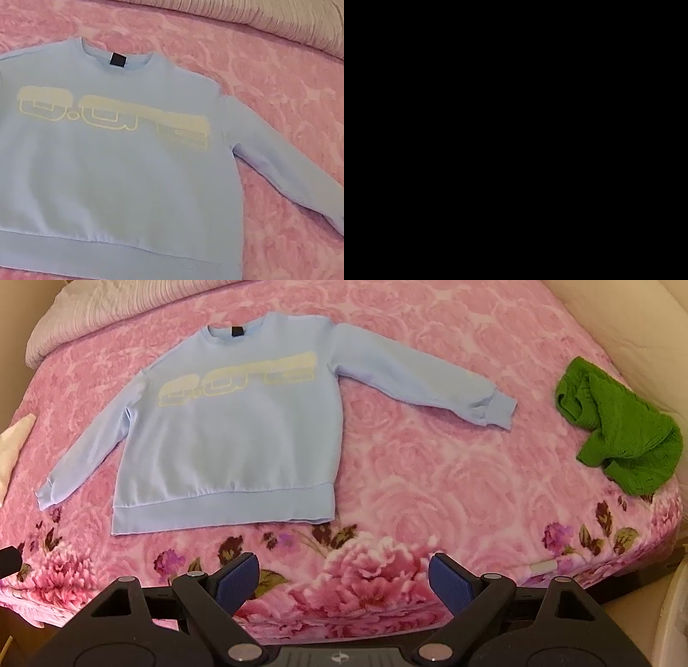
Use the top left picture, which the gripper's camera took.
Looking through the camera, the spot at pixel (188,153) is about 0.66 m away.
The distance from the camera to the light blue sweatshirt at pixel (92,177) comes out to 0.56 m.
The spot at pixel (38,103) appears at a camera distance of 0.65 m.
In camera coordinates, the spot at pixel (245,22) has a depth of 1.06 m.
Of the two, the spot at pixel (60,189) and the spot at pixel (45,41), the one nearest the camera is the spot at pixel (60,189).
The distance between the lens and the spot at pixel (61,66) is 0.74 m.
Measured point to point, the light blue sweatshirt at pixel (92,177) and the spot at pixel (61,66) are 0.29 m apart.
